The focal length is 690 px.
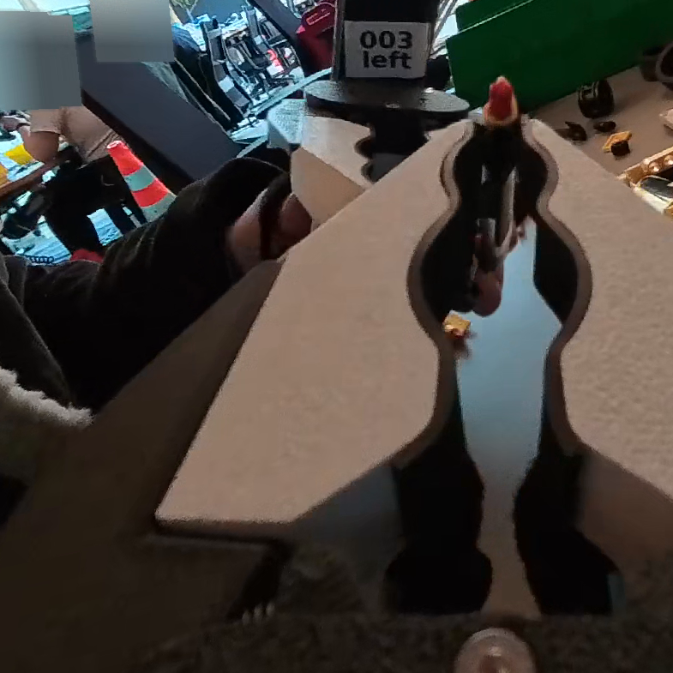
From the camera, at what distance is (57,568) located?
7.3 cm

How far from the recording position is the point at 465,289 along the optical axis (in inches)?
4.39

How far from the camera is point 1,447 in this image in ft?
1.079

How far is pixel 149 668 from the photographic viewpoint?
2.39 inches

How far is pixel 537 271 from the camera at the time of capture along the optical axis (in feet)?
0.347

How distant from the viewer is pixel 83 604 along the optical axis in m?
0.070
